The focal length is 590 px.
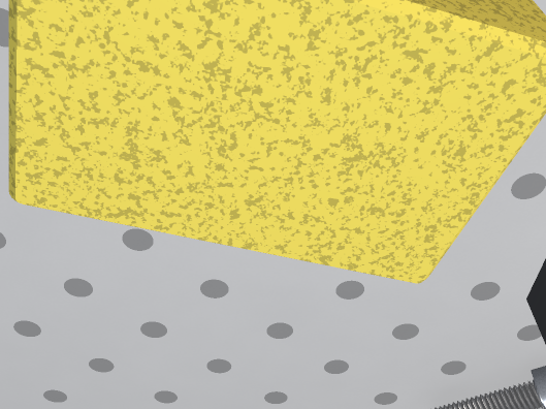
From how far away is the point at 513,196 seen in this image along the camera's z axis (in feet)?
0.577

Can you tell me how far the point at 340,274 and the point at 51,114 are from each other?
11.3 centimetres

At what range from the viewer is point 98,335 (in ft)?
0.712

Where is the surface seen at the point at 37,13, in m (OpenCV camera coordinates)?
(-0.041, -0.033, 0.102)

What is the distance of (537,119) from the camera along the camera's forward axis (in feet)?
0.388

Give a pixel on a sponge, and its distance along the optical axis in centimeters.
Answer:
[278, 105], 11.5 centimeters

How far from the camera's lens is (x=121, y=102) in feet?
0.374

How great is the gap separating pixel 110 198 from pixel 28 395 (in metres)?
0.155

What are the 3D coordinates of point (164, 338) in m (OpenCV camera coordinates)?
(-0.041, 0.050, 0.219)

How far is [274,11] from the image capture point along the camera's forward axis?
0.103 meters

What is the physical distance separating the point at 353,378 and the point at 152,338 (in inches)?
3.26

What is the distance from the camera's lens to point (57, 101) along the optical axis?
0.372 feet

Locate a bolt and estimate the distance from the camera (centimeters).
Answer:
(503,404), 23.2 centimeters

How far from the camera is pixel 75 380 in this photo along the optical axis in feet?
0.777

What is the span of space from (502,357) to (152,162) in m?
0.171

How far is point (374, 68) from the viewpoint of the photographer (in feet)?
0.362
